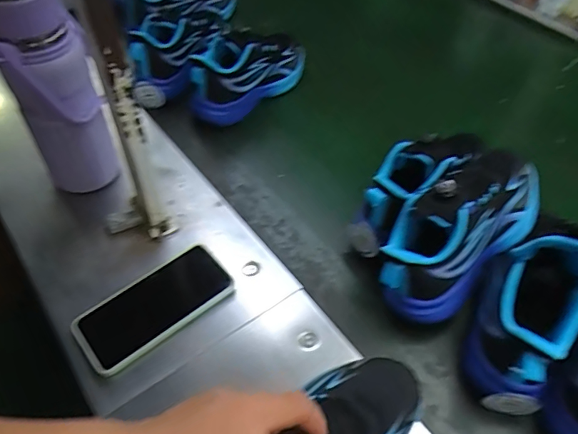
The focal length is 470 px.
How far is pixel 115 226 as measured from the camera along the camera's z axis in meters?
0.568

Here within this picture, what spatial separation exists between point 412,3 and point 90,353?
1.231 meters

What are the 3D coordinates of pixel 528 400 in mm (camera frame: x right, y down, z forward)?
(225, 172, 444)

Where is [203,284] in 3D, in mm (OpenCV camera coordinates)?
(-94, 74, 520)

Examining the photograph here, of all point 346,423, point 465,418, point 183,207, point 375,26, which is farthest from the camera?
point 375,26

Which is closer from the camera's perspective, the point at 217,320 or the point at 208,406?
the point at 208,406

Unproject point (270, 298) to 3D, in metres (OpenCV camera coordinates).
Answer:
(-0.020, 0.091, 0.523)

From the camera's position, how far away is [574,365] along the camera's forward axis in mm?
425

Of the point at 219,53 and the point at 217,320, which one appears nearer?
the point at 217,320

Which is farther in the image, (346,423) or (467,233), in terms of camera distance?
(467,233)

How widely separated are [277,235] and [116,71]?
28.3cm

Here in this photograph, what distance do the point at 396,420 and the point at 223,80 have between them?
0.507 meters

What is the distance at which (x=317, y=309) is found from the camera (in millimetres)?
521

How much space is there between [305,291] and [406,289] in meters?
0.114

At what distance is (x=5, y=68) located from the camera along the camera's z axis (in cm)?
44.2

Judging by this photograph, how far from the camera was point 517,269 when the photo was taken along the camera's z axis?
1.497 ft

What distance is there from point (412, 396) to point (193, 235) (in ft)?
1.018

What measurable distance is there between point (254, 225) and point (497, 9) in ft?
3.041

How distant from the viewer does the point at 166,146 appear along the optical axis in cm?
69.3

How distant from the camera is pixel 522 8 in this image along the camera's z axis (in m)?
1.029

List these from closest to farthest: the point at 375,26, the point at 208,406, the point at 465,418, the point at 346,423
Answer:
the point at 208,406 < the point at 346,423 < the point at 465,418 < the point at 375,26

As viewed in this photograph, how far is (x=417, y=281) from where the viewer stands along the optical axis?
484mm

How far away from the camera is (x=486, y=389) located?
456 millimetres
